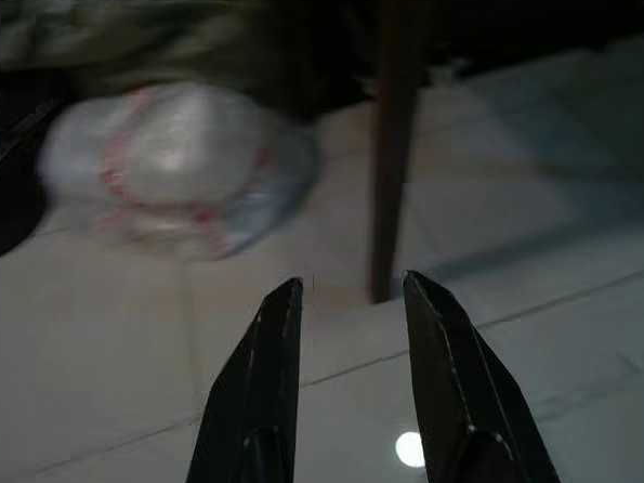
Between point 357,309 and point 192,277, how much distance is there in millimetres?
339

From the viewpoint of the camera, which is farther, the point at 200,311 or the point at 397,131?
the point at 200,311

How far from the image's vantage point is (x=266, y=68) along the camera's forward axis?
95.1cm

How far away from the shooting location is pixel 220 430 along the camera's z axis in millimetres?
68

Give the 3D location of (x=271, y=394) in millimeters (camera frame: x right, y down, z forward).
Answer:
(-8, 25, 72)

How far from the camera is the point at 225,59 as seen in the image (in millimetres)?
894

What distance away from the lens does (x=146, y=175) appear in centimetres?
78.5

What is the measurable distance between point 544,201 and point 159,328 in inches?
32.94

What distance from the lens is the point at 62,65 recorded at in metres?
0.84

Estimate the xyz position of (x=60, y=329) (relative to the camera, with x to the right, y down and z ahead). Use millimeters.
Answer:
(-503, 169, 848)

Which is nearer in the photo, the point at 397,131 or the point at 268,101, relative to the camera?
the point at 397,131

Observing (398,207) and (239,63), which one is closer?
(398,207)

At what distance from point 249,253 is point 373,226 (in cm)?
33.7

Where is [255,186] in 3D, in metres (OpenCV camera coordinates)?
(-0.136, -0.113, 0.912)

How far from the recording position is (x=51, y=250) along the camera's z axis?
955 mm

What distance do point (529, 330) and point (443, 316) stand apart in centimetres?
81.3

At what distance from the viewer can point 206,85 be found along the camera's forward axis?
0.89 m

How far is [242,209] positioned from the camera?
0.90m

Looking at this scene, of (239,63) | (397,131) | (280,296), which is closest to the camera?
(280,296)

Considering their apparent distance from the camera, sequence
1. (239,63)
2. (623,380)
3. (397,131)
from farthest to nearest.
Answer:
(239,63), (623,380), (397,131)

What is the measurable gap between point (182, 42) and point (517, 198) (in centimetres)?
77.1

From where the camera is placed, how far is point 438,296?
0.09 metres

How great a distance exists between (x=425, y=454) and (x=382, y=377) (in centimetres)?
71.1
